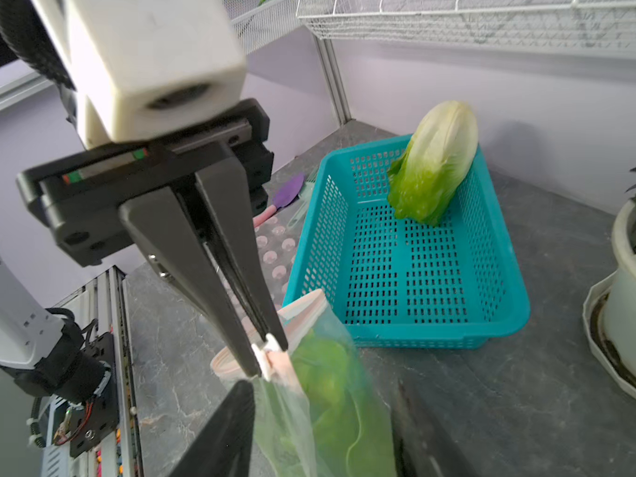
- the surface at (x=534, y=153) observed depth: 50.4 centimetres
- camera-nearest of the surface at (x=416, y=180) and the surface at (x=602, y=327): The surface at (x=602, y=327)
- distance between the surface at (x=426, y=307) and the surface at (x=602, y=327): 18.9 centimetres
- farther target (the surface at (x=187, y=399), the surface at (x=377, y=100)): The surface at (x=377, y=100)
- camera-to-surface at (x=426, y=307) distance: 44.1 centimetres
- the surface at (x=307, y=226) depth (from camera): 47.6 centimetres
